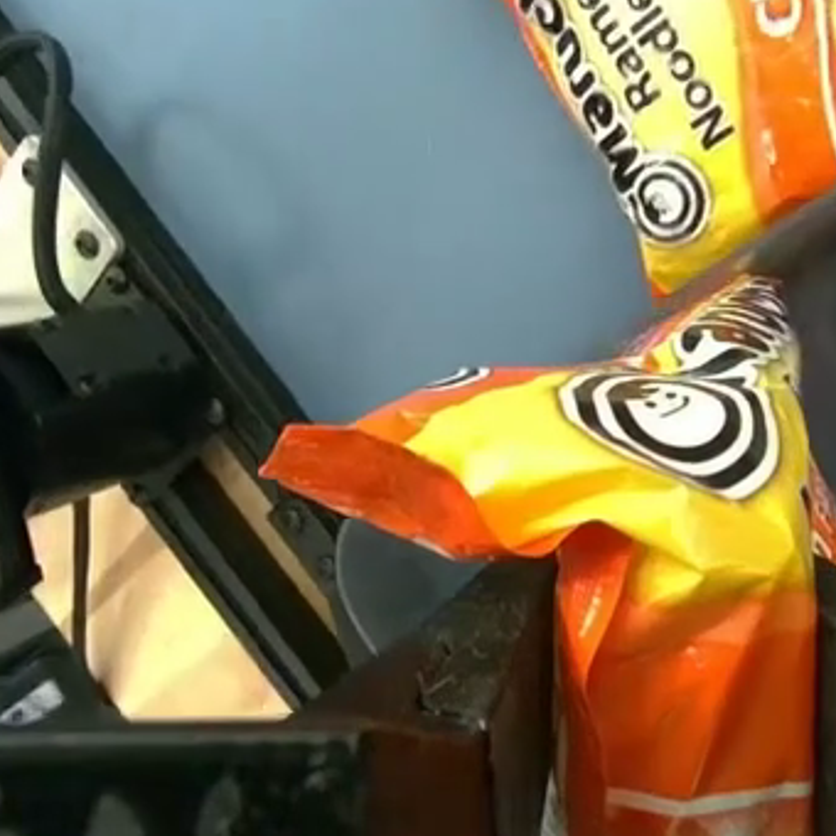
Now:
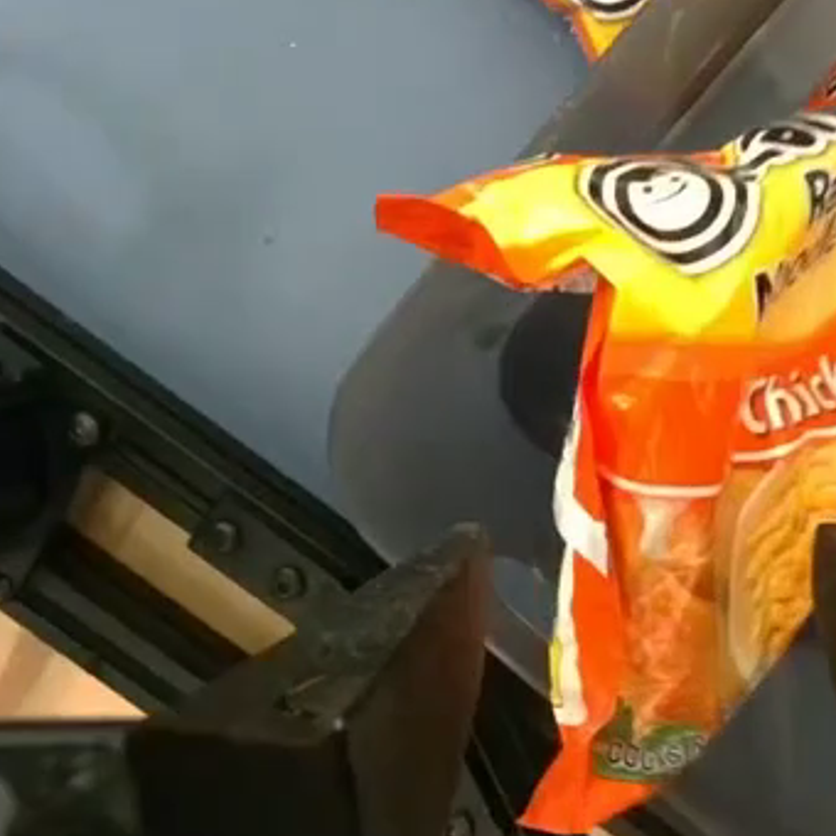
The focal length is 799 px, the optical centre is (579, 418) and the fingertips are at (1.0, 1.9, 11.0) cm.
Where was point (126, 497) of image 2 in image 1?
[236, 462]
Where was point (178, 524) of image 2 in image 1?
[265, 496]
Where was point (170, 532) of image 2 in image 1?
[260, 497]
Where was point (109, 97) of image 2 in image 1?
[280, 159]
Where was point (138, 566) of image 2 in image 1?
[240, 503]
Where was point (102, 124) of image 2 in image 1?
[272, 177]
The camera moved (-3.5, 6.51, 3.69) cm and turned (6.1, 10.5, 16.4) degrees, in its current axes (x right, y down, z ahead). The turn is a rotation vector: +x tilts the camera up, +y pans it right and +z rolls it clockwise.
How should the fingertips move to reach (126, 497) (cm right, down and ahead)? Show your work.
Match in image 1: (236, 462)
Lens distortion: small
With the camera's turn undone = (236, 462) rotated by (-6.1, -10.5, -16.4) degrees = (82, 686)
Parallax in y = 686 - 497 = 189 px
Pixels from centre = 686 - 418 = 268 px
Depth = (focal length * move down - pixels from centre * move ahead) / parallax = (799 * 6.51 - 268 * 3.69) / 189 = (5201.49 - 988.92) / 189 = 4212.57 / 189 = 22.3 cm
Right of the camera ≈ -12.8 cm
Down from the camera ≈ 2.2 cm
From the fingertips = (right, down, depth) - fingertips = (-12.8, 2.2, 22.3) - (1.0, 1.9, 11.0) = (-13.8, 0.3, 11.3) cm
Between the fingers? no
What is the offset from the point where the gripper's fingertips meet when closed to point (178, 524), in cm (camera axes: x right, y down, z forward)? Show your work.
Match in image 1: (265, 496)
Lens distortion: small
With the camera's turn undone = (265, 496) rotated by (-6.1, -10.5, -16.4) degrees = (126, 713)
Parallax in y = 713 - 524 = 189 px
Pixels from centre = 713 - 418 = 295 px
Depth = (focal length * move down - pixels from centre * move ahead) / parallax = (799 * 6.51 - 295 * 3.69) / 189 = (5201.49 - 1088.55) / 189 = 4112.94 / 189 = 21.8 cm
Right of the camera = (x - centre x) * depth / focal length = (178 - 579) * 21.8 / 799 = -10.9 cm
Down from the camera = (y - centre y) * depth / focal length = (524 - 418) * 21.8 / 799 = 2.9 cm
From the fingertips = (right, down, depth) - fingertips = (-10.9, 2.9, 21.8) - (1.0, 1.9, 11.0) = (-11.9, 1.0, 10.8) cm
Between the fingers? no
